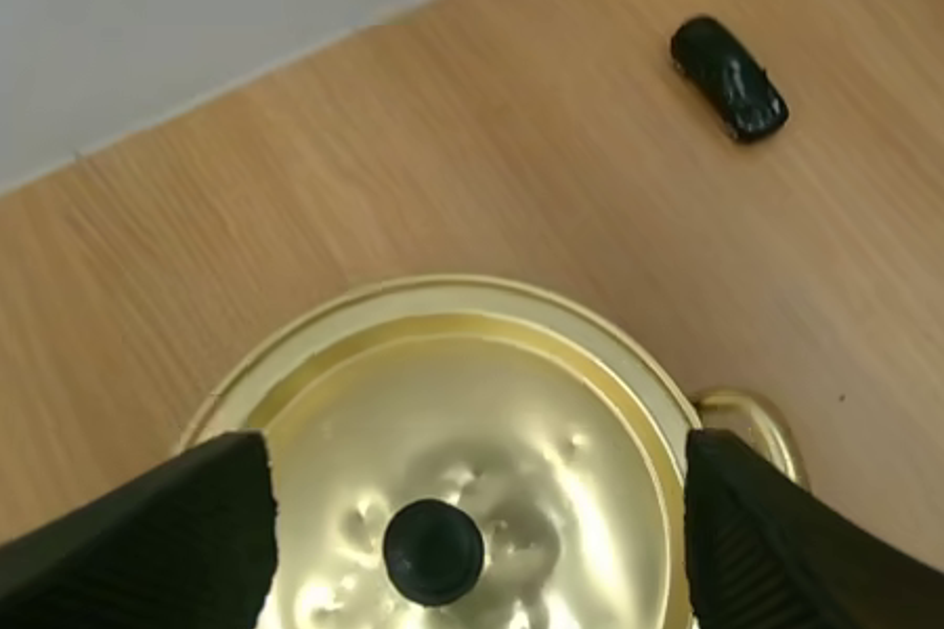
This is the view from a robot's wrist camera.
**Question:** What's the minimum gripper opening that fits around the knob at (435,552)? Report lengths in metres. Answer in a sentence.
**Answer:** From the image, the width of the knob at (435,552) is estimated at 0.029 metres.

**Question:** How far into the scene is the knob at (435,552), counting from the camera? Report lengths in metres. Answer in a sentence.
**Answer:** The distance between the lens and the knob at (435,552) is 0.206 metres.

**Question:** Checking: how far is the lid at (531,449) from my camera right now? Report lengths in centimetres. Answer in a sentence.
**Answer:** From the lens, the lid at (531,449) is about 24.3 centimetres away.

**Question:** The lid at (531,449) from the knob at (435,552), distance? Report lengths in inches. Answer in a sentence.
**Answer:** The vector from the lid at (531,449) to the knob at (435,552) has a length of 1.9 inches.

